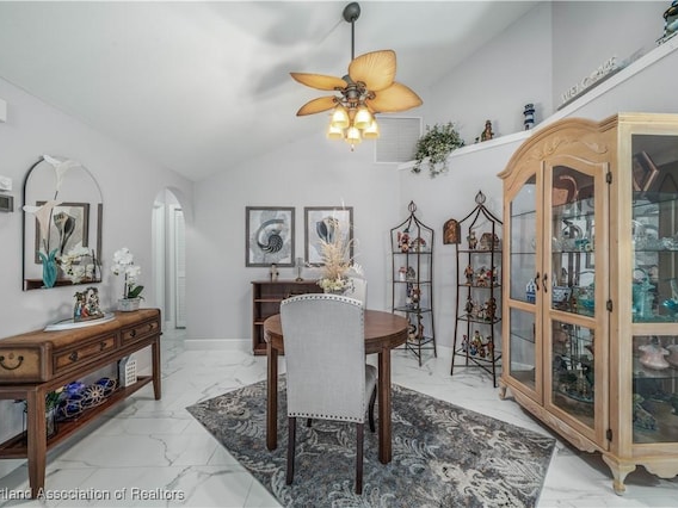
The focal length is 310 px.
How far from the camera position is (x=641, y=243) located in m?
1.71

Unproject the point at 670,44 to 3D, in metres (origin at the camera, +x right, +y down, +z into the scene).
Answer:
(1.96, -1.24, 1.79)

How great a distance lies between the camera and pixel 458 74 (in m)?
3.90

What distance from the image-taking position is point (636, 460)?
62.9 inches

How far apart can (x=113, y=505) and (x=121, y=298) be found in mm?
1648

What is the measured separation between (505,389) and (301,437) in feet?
5.88

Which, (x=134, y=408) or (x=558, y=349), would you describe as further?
(x=134, y=408)

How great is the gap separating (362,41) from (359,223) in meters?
2.18

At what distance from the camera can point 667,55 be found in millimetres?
1830

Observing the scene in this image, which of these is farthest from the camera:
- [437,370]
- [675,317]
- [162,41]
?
[437,370]

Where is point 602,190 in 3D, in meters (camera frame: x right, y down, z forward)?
(1.48, -0.36, 1.71)

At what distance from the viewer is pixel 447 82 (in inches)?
159

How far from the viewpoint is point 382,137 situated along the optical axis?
4435mm

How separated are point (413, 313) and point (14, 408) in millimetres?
3604

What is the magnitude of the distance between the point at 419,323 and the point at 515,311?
4.42 ft

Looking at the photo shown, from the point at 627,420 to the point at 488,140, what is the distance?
2.85 metres

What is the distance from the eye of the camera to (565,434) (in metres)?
1.93

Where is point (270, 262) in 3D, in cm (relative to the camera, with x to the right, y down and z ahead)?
(-93, 12, 433)

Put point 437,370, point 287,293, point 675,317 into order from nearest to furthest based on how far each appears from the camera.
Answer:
point 675,317 → point 437,370 → point 287,293

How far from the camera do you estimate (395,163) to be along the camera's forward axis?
4401mm

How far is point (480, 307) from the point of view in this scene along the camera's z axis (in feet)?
11.5

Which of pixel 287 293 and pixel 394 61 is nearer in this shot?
pixel 394 61

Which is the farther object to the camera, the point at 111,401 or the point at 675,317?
the point at 111,401
